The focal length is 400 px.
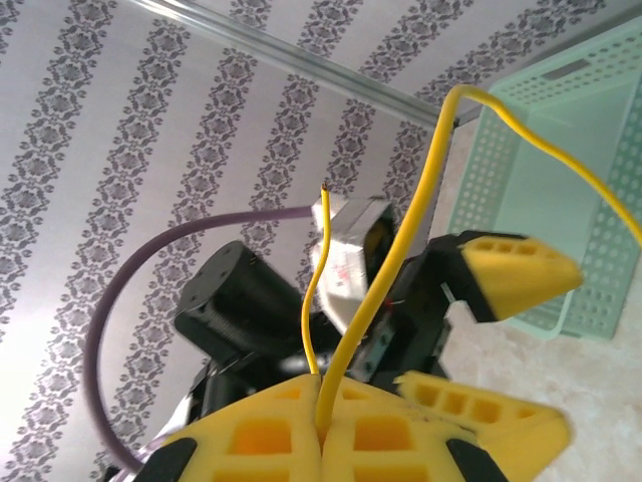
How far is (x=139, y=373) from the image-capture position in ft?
2.409

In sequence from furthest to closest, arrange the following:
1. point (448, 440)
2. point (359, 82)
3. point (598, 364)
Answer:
point (359, 82)
point (598, 364)
point (448, 440)

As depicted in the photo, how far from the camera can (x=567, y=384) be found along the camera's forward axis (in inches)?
17.47

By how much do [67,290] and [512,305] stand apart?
73.5 centimetres

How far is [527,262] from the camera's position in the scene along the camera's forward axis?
8.88 inches

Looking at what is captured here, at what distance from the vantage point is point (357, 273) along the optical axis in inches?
7.89

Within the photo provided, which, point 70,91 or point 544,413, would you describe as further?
point 70,91

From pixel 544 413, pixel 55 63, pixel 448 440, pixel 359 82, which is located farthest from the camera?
pixel 359 82

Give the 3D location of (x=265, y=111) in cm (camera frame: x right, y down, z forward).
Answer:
(-11.3, -27.0, 79.9)

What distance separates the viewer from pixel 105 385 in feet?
2.355

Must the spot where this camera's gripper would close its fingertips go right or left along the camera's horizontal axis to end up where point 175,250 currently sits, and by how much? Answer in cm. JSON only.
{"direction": "left", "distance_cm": 27.8}

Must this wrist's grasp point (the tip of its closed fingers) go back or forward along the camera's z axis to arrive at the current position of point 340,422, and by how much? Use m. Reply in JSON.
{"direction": "back", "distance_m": 0.024}

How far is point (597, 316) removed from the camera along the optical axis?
0.398 meters

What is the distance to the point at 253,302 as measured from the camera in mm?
244

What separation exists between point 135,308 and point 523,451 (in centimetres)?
72.4

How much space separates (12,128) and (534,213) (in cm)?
86.2

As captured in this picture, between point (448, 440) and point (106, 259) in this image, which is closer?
point (448, 440)

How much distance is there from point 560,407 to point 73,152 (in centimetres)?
83.9

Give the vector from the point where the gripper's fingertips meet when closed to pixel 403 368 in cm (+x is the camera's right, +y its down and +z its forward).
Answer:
(4.4, 3.1, 12.1)

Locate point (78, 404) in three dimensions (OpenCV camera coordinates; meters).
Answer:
(-0.444, 0.291, 0.714)

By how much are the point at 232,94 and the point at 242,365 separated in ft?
2.127

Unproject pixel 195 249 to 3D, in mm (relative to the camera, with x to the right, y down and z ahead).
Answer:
(-243, 8, 759)

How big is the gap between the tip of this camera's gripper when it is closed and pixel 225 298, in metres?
0.155

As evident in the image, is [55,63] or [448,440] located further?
[55,63]

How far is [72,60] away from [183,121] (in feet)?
0.689

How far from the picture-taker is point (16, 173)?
0.677 meters

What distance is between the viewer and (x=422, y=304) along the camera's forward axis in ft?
0.780
